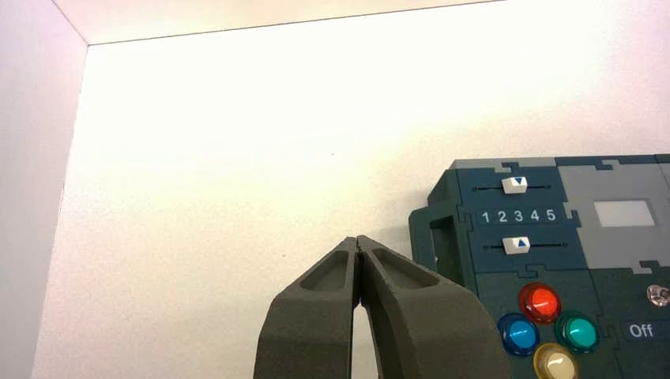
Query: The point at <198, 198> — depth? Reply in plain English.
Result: The depth of the point at <198, 198> is 16.3 inches.
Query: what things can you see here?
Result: a dark gripper, a panel with buttons and sliders, white surfaces
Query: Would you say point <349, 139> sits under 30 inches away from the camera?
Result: Yes
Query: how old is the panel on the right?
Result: i can't tell its age from the photo.
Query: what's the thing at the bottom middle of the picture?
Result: it's a dark two-fingered gripper with its tips close together.
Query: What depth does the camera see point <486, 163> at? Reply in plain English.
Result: In camera coordinates, point <486, 163> has a depth of 13.0 inches.
